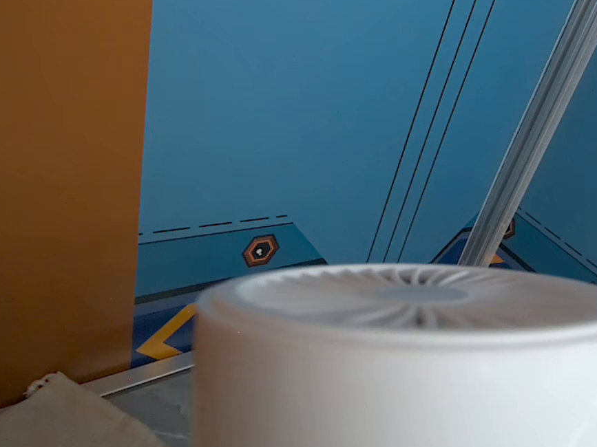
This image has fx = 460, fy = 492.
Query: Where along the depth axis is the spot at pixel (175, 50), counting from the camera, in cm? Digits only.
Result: 41.9
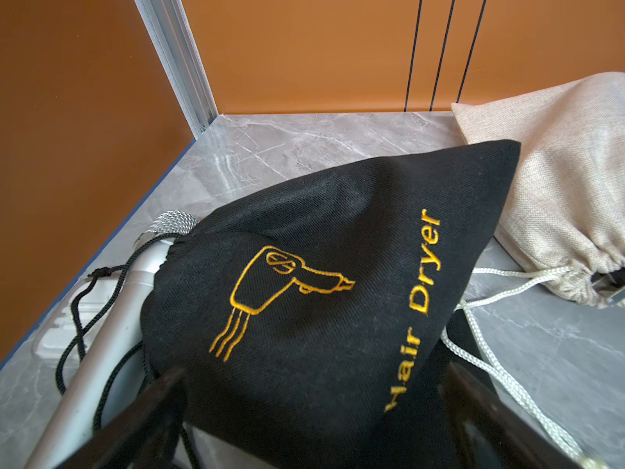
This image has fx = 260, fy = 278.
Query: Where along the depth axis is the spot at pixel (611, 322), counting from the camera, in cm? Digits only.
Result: 16.5
